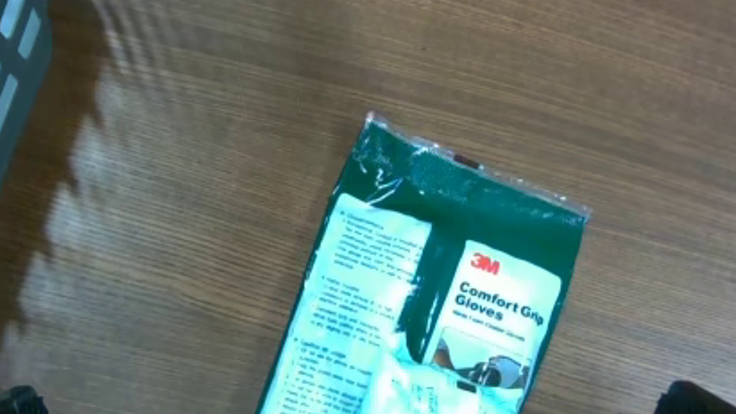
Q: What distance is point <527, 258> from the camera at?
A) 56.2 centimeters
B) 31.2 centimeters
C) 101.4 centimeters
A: B
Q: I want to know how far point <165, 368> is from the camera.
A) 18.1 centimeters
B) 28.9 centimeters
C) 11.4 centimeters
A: B
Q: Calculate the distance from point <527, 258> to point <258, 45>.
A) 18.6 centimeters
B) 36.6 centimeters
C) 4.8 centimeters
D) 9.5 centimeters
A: A
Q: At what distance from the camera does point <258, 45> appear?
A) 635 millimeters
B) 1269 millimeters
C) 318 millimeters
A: C
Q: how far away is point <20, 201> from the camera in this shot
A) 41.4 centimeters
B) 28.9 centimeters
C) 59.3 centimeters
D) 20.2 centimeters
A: B
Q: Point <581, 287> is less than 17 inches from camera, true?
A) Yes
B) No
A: A
